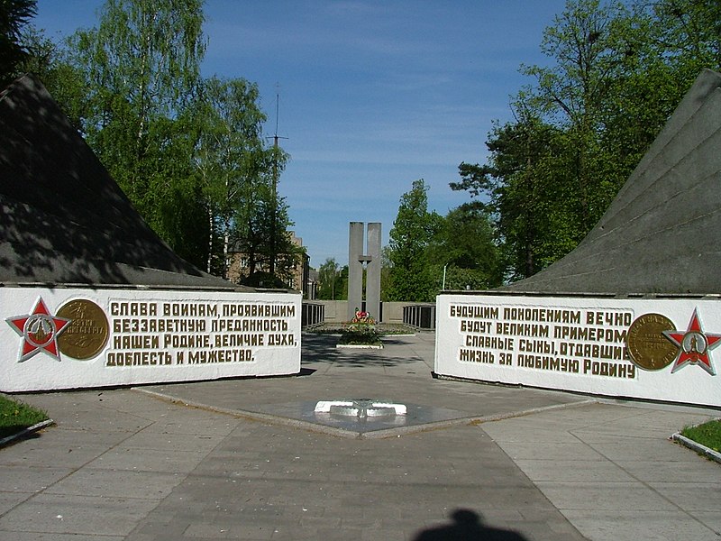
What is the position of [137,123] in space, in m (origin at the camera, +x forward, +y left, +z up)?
(33.28, 10.15, 6.66)

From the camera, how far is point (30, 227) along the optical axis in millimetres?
12914

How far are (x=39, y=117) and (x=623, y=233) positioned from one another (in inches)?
468

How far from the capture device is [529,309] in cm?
1364

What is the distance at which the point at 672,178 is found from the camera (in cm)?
1409

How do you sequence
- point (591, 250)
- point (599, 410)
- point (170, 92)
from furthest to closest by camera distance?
point (170, 92) > point (591, 250) > point (599, 410)

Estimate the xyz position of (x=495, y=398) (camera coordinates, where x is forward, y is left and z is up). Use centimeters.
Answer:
(1252, -231, -218)

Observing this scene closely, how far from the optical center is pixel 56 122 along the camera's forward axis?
49.3ft

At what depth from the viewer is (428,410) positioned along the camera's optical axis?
1084cm

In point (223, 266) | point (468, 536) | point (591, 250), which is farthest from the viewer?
point (223, 266)

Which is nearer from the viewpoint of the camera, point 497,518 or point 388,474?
point 497,518

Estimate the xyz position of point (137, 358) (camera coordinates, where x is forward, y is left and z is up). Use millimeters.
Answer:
(13047, 3979, -1568)

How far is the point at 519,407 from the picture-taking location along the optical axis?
454 inches

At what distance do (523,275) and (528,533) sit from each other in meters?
44.7

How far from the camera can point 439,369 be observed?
15148 mm

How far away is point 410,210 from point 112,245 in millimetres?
39026

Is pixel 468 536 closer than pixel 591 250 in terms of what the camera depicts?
Yes

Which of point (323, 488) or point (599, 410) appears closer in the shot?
point (323, 488)

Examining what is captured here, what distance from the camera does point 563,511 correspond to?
243 inches

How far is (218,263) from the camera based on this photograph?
42125 mm

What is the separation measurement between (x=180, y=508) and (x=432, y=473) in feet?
8.37

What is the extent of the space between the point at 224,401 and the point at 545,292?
245 inches

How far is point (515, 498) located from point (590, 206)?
23377 millimetres
